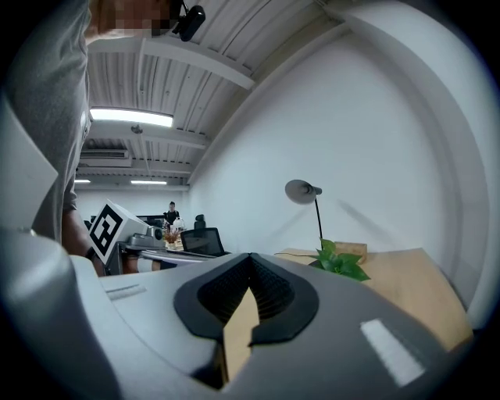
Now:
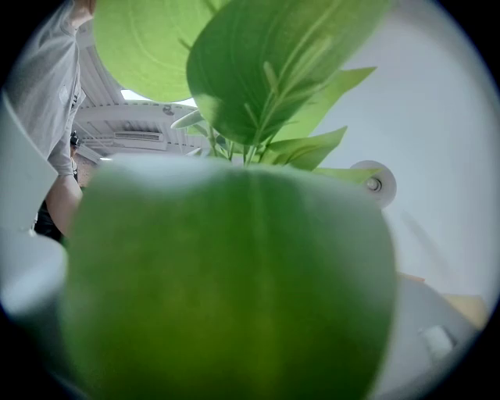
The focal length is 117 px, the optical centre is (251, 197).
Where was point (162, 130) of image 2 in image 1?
[126, 146]
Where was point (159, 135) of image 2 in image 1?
[124, 152]
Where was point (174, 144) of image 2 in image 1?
[139, 160]
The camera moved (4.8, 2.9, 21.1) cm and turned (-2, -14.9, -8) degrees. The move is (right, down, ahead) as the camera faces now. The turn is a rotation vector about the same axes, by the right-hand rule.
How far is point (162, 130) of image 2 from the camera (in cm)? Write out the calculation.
In image 1: (126, 146)
Lens distortion: too large to triangulate
Estimated depth ≈ 236.8 cm
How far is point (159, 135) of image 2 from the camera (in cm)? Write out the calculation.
In image 1: (124, 152)
Lens distortion: too large to triangulate
Estimated depth ≈ 236.8 cm
